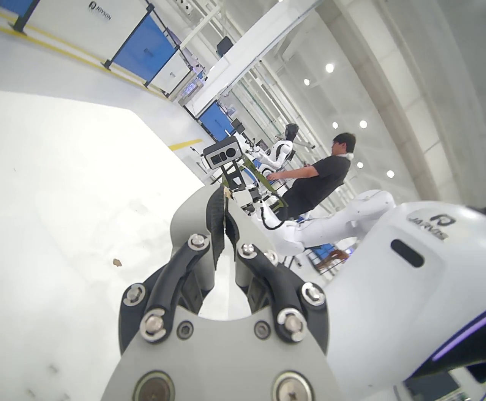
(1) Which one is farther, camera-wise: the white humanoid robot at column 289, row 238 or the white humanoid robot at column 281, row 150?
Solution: the white humanoid robot at column 281, row 150
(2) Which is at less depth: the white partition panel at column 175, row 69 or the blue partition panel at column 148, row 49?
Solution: the blue partition panel
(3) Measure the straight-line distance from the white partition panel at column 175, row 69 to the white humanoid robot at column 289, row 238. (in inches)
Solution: 196.8in
